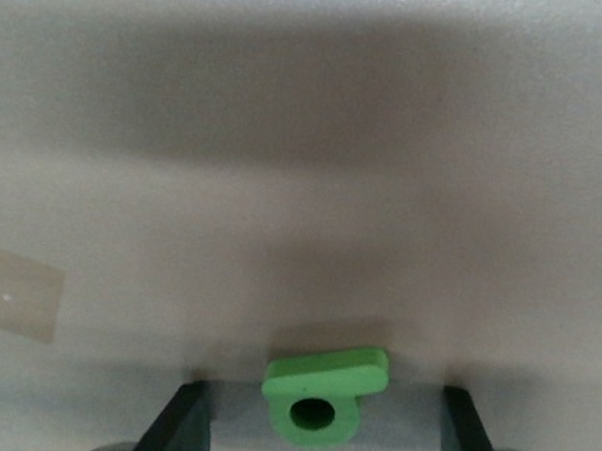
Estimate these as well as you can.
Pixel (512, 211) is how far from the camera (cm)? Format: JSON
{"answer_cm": 12.7}
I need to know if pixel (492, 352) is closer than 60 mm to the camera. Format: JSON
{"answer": false}
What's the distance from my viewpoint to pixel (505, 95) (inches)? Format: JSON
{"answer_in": 4.6}
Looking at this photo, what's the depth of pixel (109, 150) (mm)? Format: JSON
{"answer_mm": 135}
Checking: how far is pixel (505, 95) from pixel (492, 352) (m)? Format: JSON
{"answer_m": 0.066}
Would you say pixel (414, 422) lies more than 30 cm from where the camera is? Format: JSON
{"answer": false}
